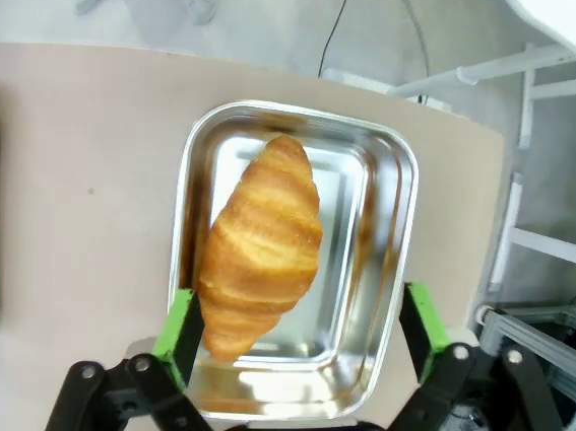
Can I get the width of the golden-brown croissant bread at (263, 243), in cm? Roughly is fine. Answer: 6
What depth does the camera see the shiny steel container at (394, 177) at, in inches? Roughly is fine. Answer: 8
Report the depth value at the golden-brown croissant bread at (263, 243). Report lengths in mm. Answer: 192
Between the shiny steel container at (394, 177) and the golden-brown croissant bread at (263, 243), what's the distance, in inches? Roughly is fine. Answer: 3
